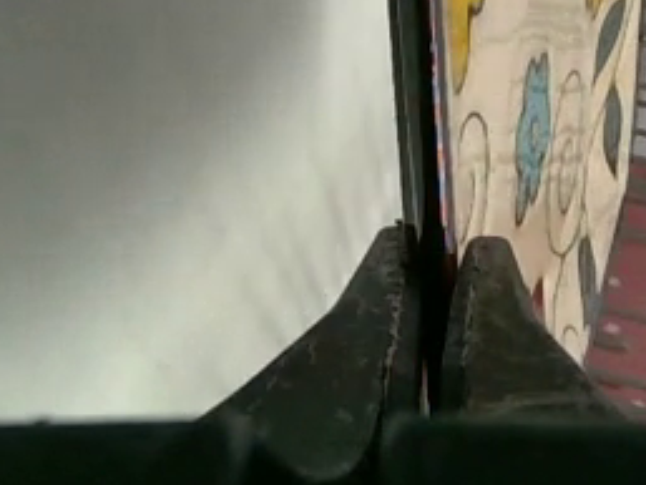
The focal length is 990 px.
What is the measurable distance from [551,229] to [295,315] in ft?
0.667

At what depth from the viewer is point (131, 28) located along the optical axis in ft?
0.770

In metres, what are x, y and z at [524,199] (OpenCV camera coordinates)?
(0.035, -0.007, 0.172)

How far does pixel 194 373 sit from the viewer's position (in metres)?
0.316

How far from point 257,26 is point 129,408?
0.370ft

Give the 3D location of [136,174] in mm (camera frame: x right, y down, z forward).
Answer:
(-45, -17, 255)

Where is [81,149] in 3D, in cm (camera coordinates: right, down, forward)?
(-5.3, -2.1, 23.0)

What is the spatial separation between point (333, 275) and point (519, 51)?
0.267m

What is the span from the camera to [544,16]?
0.167 metres

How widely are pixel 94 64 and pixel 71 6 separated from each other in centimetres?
1.6

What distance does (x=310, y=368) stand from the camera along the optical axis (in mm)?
94

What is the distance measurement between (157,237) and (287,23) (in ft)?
0.276

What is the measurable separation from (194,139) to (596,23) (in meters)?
0.121

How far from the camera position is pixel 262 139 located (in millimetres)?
320

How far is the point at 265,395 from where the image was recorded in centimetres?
8.7

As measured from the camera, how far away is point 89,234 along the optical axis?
0.795 feet

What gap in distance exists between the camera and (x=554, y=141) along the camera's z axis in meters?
0.184

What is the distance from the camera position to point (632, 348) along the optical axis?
0.570 metres

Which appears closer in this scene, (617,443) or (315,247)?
(617,443)
